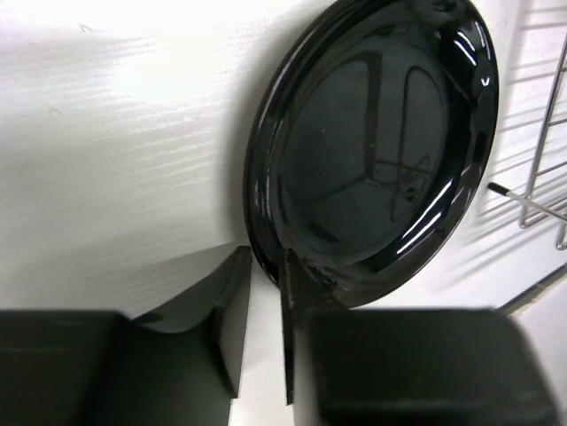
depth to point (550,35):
21 cm
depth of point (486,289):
31 cm
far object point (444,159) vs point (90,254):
point (444,159)
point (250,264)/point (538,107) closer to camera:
point (250,264)
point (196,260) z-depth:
15 cm
